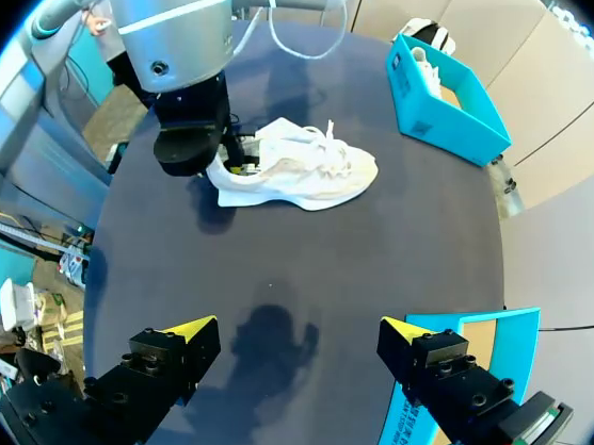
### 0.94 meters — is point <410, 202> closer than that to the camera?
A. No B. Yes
B. Yes

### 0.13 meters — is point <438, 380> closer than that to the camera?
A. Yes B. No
A. Yes

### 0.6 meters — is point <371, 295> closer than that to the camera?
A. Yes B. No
A. Yes

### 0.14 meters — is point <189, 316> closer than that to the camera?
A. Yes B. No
B. No

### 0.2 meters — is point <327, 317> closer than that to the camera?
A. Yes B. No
B. No

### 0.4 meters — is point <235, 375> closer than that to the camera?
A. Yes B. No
A. Yes

